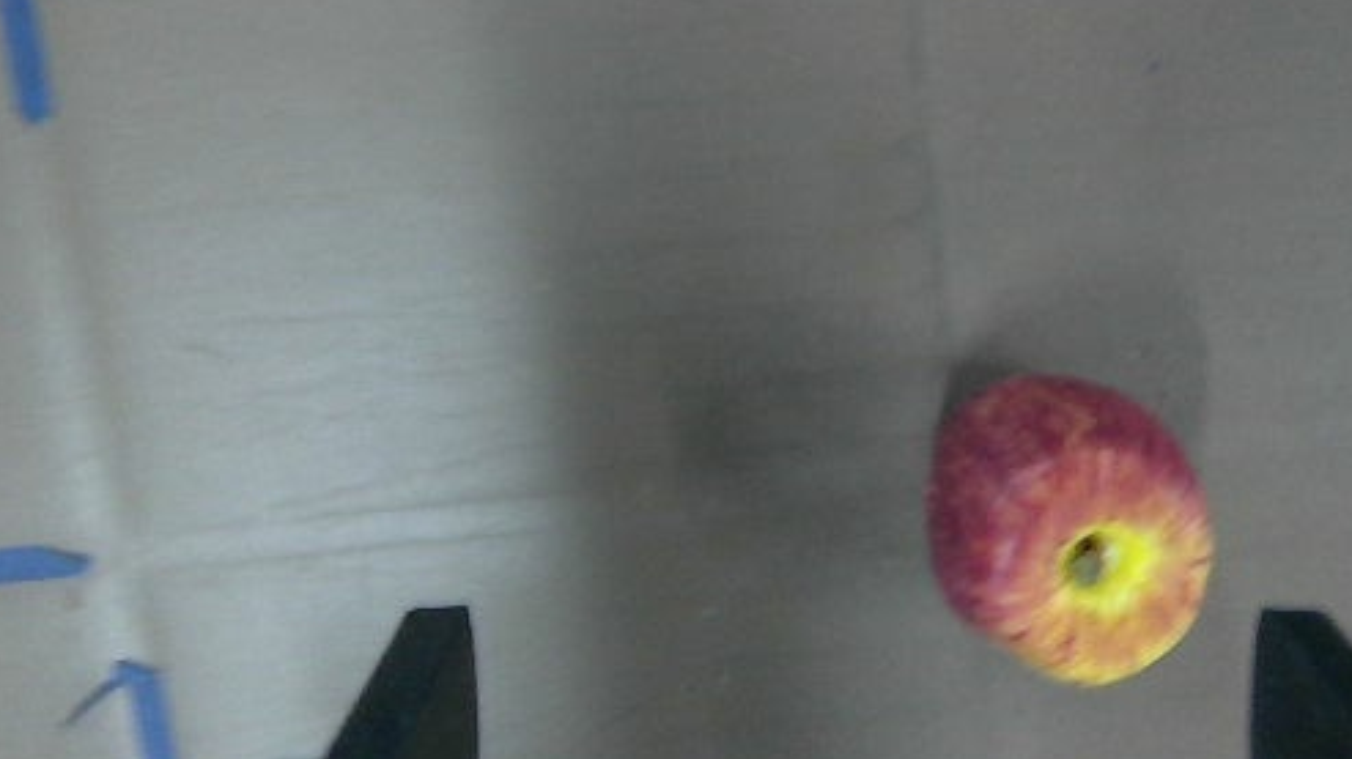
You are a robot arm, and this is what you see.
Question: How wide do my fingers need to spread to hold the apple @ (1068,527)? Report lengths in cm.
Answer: 6.3 cm

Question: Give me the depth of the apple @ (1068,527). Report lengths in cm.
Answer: 28.4 cm

